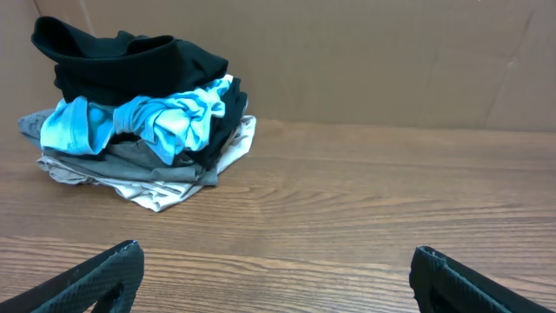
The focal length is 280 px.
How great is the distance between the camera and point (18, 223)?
34.2cm

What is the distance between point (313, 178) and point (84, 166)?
314 millimetres

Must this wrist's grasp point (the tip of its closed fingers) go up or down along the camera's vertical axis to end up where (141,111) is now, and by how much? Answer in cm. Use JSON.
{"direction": "up", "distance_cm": 8.8}

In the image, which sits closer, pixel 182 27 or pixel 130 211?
pixel 130 211

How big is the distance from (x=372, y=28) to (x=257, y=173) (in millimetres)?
337

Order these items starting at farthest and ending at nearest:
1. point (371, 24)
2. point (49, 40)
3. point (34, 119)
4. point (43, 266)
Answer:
point (371, 24) > point (34, 119) > point (49, 40) > point (43, 266)

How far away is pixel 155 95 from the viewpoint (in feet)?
1.120

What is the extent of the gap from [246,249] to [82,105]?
26.9cm

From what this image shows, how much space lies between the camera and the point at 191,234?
33.1cm

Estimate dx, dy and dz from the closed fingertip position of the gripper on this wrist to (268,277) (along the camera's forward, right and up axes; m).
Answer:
(0.187, -0.010, -0.087)

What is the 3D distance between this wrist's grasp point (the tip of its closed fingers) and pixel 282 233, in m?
0.245

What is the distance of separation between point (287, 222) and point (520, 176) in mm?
387

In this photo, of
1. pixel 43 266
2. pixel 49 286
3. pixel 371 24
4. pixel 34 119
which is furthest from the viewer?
pixel 371 24

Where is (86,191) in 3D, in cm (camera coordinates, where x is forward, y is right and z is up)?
(39.7, -27.3, -4.9)

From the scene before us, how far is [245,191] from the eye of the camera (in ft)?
1.318

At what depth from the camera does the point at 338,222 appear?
0.351 metres

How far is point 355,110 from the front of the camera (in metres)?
0.600

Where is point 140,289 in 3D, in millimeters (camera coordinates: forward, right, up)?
(268, -133, -126)

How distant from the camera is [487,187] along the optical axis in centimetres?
41.7

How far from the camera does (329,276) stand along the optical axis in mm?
283

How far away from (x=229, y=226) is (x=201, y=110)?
149mm

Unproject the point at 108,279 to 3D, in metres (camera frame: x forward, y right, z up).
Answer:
(0.076, -0.047, -0.033)

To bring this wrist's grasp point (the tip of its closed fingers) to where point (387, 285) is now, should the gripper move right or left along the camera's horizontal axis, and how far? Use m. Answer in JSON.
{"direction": "right", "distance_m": 0.108}

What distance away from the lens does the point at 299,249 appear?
1.023 ft

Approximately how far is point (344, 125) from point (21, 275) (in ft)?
1.795

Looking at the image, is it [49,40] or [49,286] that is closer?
[49,286]
